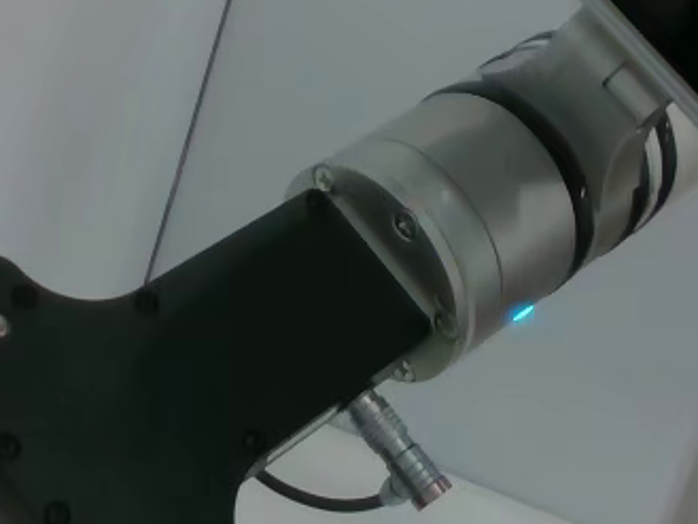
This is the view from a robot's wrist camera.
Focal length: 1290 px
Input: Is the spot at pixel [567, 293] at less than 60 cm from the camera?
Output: no
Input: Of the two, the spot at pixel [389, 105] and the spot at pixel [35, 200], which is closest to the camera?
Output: the spot at pixel [35, 200]
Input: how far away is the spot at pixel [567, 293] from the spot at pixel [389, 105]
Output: 17.4 cm
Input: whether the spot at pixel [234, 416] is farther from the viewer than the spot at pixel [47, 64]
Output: no
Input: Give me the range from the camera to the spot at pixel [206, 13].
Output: 88.8 cm
